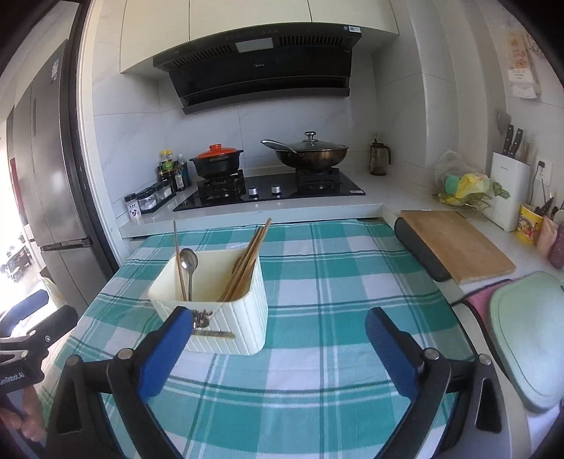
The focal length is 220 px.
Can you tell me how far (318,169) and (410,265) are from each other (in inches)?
21.16

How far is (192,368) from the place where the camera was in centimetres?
29.0

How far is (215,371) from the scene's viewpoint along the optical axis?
11.31 inches

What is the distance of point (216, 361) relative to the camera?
305mm

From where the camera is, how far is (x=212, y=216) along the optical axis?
0.706 metres

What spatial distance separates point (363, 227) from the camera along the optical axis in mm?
643

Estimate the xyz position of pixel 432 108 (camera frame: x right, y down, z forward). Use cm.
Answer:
(58.3, -50.9, 53.8)

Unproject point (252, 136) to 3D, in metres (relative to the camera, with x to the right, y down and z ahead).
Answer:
(-0.142, -0.598, 1.094)

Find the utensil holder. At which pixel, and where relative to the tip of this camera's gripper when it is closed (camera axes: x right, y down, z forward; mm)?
[225, 318], offset (-70, 60, 136)

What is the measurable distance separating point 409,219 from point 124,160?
3.689ft

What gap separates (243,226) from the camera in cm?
71.6

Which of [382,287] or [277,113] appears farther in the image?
[277,113]

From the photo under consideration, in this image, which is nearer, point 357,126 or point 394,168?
point 394,168

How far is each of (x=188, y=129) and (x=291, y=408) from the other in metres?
1.336

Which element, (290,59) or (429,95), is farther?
(290,59)

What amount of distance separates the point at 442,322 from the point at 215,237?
0.657 m

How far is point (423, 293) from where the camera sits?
37.1 cm

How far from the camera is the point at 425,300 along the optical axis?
0.353 metres
